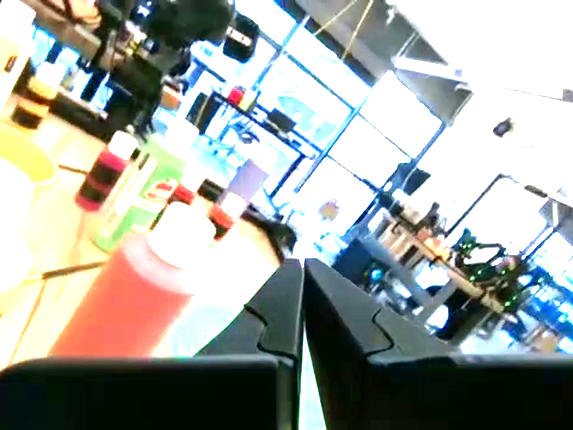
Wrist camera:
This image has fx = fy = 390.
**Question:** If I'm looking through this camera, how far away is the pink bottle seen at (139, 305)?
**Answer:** Looks like 19 cm.

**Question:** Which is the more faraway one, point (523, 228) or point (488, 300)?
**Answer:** The more distant is point (523, 228).

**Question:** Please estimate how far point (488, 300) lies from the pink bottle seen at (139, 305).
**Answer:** About 361 cm apart.

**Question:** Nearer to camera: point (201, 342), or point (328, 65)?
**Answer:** I'd say point (201, 342).

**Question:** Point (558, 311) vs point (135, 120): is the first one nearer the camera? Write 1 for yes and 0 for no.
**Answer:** 0

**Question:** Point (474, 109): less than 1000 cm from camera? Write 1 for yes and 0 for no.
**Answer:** 1

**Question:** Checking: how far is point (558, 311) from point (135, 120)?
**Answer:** About 598 cm apart.

